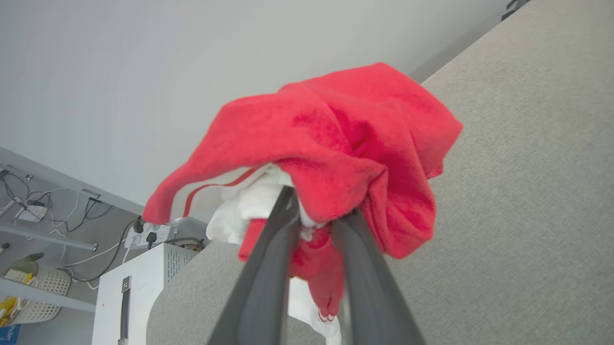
Which one is farther, camera-wise: pixel (x=271, y=30) or pixel (x=436, y=273)?
A: pixel (x=271, y=30)
B: pixel (x=436, y=273)
-> A
Which one is farther, camera-wise: pixel (x=540, y=69) or pixel (x=459, y=278)?
A: pixel (x=459, y=278)
B: pixel (x=540, y=69)
-> B
Which one is farther, camera-wise: pixel (x=72, y=204) or pixel (x=102, y=71)?
A: pixel (x=102, y=71)
B: pixel (x=72, y=204)
-> B
Report the point-to-point distance between pixel (x=322, y=40) and pixel (x=459, y=278).
A: 1472 millimeters
B: 2700 millimeters
C: 438 millimeters
D: 803 millimeters
-> C
Camera-to-pixel (x=322, y=40) range?
A: 226 millimeters
B: 450 millimeters
-> B
If I drew a straight line from pixel (x=540, y=69) to pixel (x=271, y=30), how long would it be?
A: 698 millimeters
B: 424 millimeters
-> B
Please give distance of pixel (x=436, y=273) from pixel (x=102, y=71).
A: 271 millimeters
B: 505 millimeters
C: 145 millimeters
-> B
